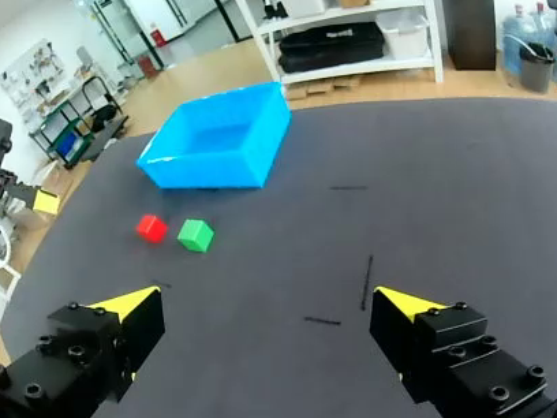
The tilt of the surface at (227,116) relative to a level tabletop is 85 deg.
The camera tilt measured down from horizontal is 46 deg.
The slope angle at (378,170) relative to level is 0 deg.
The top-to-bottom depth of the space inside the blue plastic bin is 7.2 centimetres.
